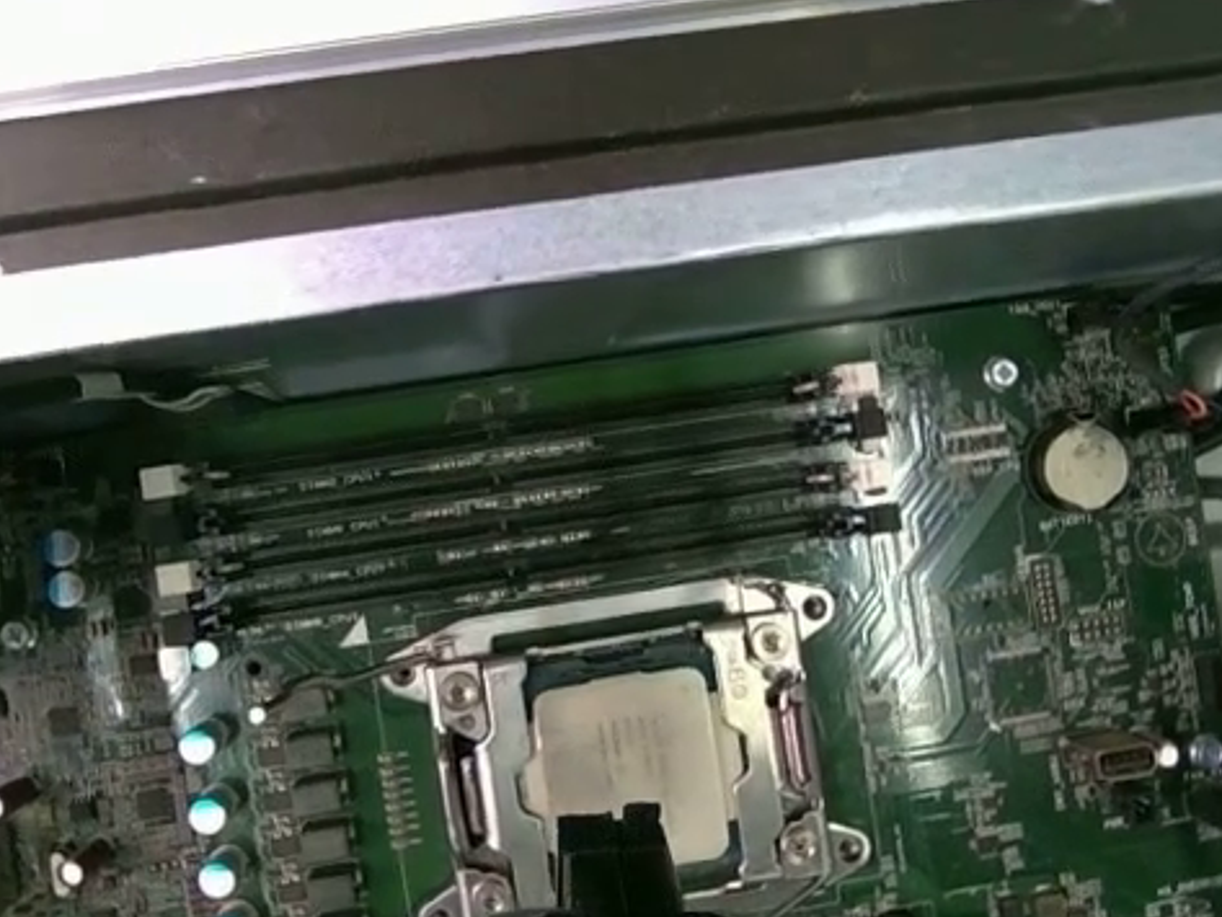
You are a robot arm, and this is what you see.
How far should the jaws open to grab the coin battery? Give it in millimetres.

23 mm.

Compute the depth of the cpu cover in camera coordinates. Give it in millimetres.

229 mm.

